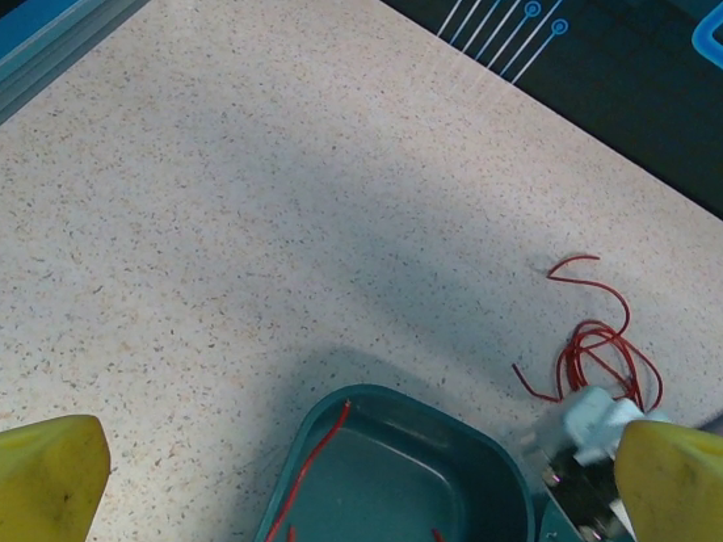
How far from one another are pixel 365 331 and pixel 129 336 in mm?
175

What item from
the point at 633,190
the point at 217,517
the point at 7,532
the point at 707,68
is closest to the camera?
the point at 7,532

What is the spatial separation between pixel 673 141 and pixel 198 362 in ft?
1.996

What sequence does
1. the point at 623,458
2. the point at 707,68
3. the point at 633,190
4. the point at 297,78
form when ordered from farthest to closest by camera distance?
the point at 633,190 > the point at 707,68 > the point at 297,78 > the point at 623,458

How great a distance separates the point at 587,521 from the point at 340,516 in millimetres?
217

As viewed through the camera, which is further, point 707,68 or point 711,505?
point 707,68

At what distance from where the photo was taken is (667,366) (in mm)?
524

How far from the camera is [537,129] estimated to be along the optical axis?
2.007ft

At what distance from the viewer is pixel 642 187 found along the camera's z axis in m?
0.642

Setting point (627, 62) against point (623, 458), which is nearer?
point (623, 458)

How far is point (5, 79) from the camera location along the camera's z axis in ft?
1.285

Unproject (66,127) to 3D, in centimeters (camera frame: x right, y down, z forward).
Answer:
(-23.0, -11.1, 38.8)

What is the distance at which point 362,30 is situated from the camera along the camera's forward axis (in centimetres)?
56.9

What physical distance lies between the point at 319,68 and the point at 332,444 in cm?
36.5

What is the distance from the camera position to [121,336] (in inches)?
13.43

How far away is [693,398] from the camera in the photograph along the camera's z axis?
20.45 inches

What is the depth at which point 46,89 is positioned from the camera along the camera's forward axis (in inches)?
15.56

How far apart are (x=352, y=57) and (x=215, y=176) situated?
22.5 centimetres

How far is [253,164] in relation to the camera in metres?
0.439

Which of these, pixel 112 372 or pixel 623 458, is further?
pixel 112 372

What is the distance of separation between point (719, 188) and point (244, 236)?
0.609 metres

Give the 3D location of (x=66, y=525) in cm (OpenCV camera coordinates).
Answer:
(-4.9, 4.2, 8.3)

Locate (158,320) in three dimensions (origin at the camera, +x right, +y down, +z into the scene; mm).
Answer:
(-142, 35, 355)
